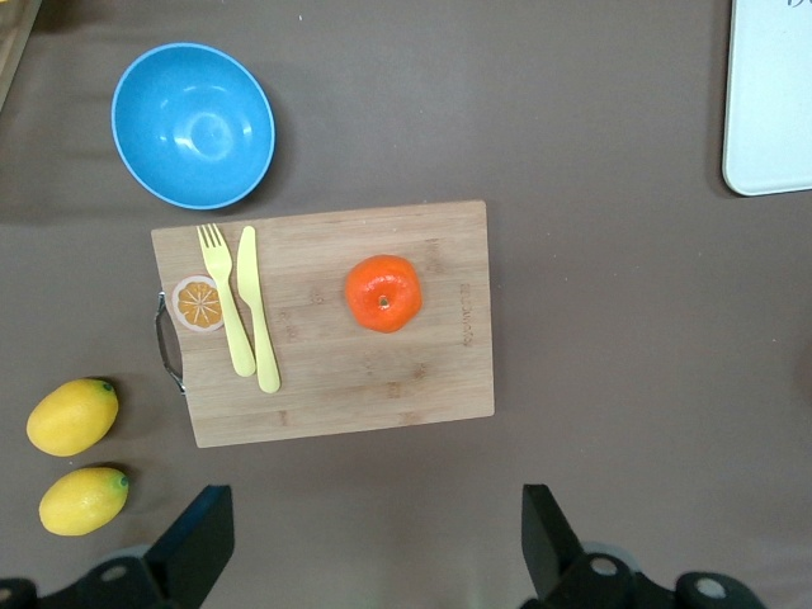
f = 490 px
**If the image were flipped top-to-bottom, would the lemon at column 74, row 418 lie to the right or left of the orange at column 382, row 288?**
left

**With 12 o'clock as straight ahead, which is closer to the direction of the blue bowl at column 193, row 117 for a viewer in front of the camera looking back at it: 3 o'clock or 9 o'clock?**
3 o'clock

**Sideways bump of the lemon at column 74, row 418 with the gripper: trailing edge is left or right, camera view?**
right

